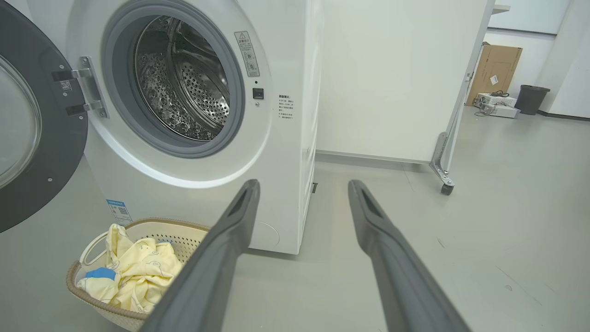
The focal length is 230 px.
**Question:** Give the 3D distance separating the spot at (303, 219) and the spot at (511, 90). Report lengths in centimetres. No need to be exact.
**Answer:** about 324 cm

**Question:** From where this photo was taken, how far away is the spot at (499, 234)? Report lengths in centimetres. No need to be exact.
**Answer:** about 76 cm

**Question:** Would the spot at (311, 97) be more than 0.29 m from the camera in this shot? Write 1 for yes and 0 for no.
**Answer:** 1

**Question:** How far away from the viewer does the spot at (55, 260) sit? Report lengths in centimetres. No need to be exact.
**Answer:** about 62 cm

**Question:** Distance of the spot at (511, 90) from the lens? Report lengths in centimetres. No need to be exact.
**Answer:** about 245 cm

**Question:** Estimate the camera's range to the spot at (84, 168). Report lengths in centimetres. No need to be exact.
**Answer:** about 109 cm

